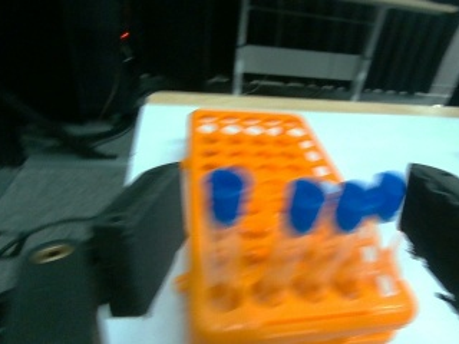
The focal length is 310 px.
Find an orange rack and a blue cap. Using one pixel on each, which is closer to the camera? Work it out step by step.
Orange rack: pixel (260, 142), depth ≈ 29.4 cm
Blue cap: pixel (307, 201), depth ≈ 11.9 cm
Depths: 11.9 < 29.4
Closer: blue cap
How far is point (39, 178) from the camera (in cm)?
118.3
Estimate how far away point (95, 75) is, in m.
1.29
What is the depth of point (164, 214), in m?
0.08
